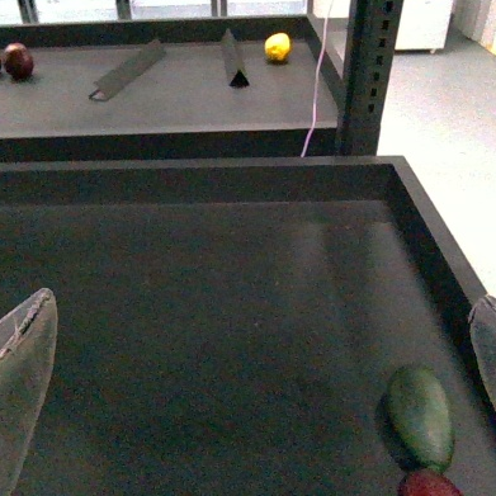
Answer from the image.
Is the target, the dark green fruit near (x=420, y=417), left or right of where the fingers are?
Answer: Right!
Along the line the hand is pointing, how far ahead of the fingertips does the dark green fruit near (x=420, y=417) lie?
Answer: It's 22.0 centimeters.
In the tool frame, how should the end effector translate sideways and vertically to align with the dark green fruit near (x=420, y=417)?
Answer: Move 17.2 centimeters to the right and 33.3 centimeters down.
